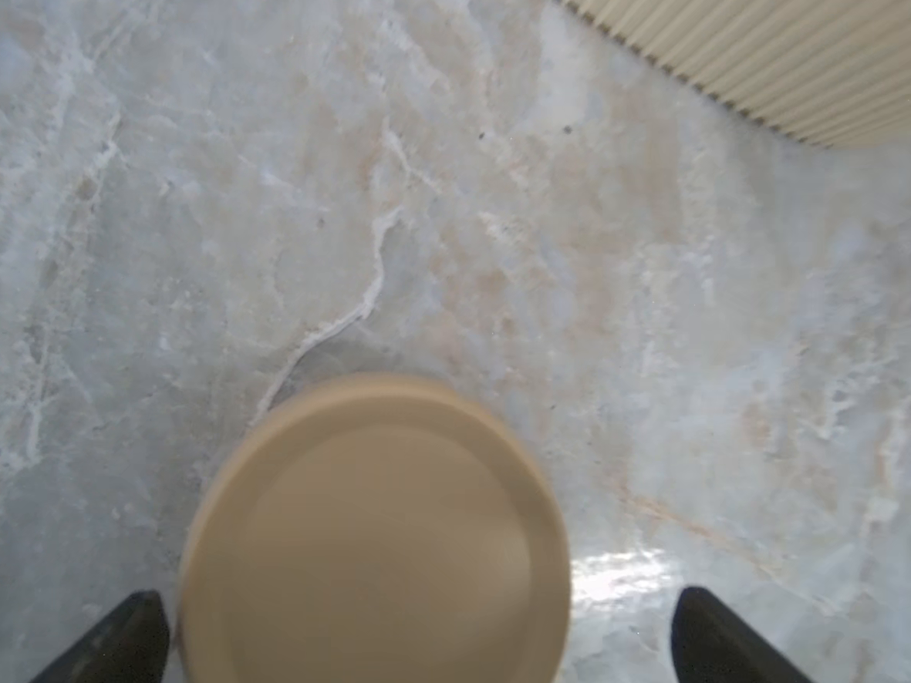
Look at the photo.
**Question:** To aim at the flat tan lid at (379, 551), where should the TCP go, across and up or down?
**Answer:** Left: 0.7 cm, up: 1.2 cm.

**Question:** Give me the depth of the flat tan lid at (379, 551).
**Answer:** Approx. 9.2 cm.

